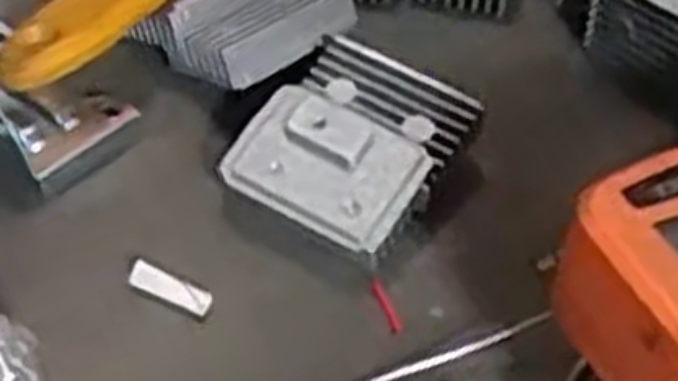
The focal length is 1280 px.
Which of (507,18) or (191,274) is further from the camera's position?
(507,18)

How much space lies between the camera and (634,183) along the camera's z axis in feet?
0.82

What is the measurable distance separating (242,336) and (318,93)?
71mm

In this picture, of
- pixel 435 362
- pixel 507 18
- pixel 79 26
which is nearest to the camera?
pixel 435 362

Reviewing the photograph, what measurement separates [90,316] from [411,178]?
8.5 centimetres

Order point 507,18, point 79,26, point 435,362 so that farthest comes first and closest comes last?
point 507,18
point 79,26
point 435,362

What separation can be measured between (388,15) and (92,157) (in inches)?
4.20

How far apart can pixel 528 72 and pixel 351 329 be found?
4.54 inches

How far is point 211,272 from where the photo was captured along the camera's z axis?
0.31 m

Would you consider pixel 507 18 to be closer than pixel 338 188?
No

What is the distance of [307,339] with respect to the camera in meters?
0.30

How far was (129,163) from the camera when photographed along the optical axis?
33.2 centimetres

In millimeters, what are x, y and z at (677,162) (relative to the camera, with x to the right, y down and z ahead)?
(66, -6, 257)

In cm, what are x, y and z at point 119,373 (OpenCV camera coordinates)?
(-5.0, 4.2, 28.9)

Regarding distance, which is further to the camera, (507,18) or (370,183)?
(507,18)

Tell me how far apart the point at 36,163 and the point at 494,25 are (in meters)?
0.15

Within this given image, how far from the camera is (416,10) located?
39.3 centimetres

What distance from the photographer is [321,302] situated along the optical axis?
1.013ft

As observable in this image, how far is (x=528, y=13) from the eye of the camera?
0.40 m

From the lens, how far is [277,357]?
0.29 metres

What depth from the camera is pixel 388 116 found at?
1.081 feet

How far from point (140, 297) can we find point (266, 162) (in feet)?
0.15

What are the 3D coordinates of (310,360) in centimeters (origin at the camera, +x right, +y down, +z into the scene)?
(-0.7, 3.9, 29.5)
